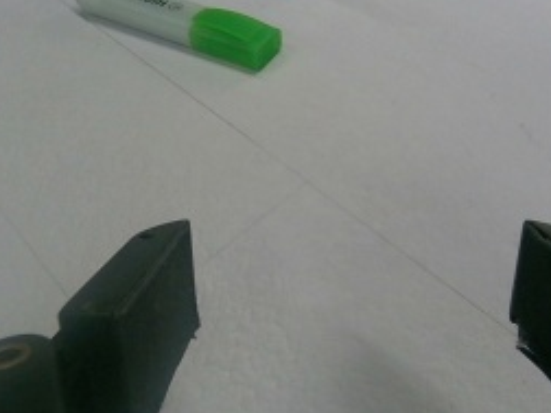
Estimate depth: the surface at (38, 1).
approx. 28.7 centimeters

The surface at (241, 267) to the surface at (149, 199), how far?
approx. 4.9 centimeters

How far does the surface at (425, 217) lie from the point of view of this shot?
approx. 17.4 centimeters

Which is farther out, the surface at (318, 350) or the surface at (335, 191)?
the surface at (335, 191)

Determine whether the surface at (158, 304) is located at a distance greater than 6 centimeters from the camera. Write 1 for yes and 0 for no.
1

Estimate how far from the lens the surface at (149, 199) is.
approx. 18.9 centimeters

Estimate the camera's range to the surface at (241, 267).
approx. 16.7 centimeters

